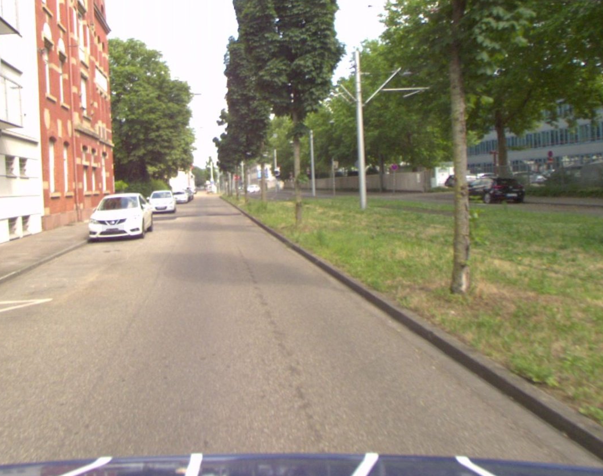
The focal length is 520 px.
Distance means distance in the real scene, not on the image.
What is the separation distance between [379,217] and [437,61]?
1533 cm

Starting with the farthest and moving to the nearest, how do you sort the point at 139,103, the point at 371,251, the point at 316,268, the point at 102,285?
the point at 139,103 → the point at 371,251 → the point at 316,268 → the point at 102,285

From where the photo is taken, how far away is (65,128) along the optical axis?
21.7 m

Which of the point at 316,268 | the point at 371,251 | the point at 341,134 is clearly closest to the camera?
the point at 316,268

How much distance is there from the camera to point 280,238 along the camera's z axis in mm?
15298

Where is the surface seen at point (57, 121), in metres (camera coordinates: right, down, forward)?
(-10.60, -5.00, 20.48)

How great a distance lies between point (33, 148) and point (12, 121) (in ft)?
16.4

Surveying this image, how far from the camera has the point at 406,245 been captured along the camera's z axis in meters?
12.6

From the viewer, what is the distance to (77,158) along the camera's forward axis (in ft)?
77.2

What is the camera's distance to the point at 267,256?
12196mm

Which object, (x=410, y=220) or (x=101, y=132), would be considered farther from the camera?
(x=101, y=132)

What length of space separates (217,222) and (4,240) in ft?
33.6

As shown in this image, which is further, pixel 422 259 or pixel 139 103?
pixel 139 103

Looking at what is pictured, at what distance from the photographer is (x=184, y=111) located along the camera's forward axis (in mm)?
51797

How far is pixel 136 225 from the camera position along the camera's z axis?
15681mm

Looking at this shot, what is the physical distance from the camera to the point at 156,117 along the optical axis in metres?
46.4

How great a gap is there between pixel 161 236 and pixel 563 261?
1194 centimetres

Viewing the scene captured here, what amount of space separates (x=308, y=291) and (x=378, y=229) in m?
8.16

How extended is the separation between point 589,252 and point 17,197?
51.2 ft

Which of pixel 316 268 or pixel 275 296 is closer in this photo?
pixel 275 296

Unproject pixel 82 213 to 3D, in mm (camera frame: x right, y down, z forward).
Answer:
(-10864, -1151, 23851)

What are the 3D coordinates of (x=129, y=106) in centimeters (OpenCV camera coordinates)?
(-1674, -1259, 4690)

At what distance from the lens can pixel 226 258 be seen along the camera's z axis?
12018 mm
